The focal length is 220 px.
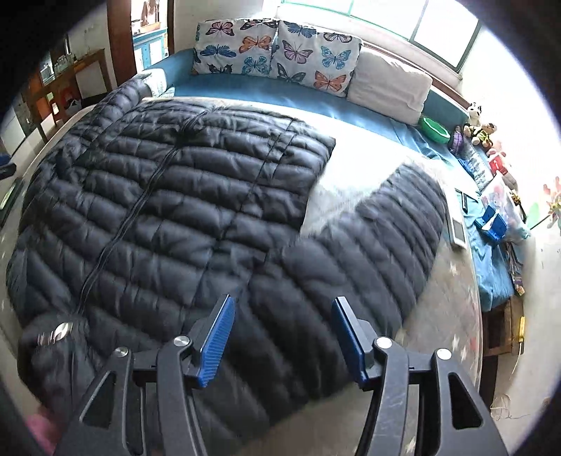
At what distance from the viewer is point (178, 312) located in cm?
17.1

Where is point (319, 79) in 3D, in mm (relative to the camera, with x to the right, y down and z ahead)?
(218, -976, 1020)

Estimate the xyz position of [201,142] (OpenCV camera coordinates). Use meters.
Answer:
(-0.114, -0.135, 0.261)

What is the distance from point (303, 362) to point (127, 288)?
0.18m

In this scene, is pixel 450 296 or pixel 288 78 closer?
pixel 450 296

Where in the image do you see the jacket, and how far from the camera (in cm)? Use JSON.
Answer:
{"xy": [168, 210], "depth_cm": 21.6}

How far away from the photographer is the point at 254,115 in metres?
0.30

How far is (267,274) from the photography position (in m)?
0.20

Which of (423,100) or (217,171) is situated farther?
(423,100)

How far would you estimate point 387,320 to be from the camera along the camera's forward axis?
19.0cm

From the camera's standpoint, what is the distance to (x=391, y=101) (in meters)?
1.01

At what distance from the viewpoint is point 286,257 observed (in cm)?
20.4

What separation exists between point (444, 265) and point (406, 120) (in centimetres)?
125.6

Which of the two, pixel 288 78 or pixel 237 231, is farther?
pixel 288 78

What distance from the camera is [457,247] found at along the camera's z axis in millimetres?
291

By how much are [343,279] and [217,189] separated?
16.5cm

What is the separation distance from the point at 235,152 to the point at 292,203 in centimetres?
10.4

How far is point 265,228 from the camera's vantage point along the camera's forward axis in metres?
0.23
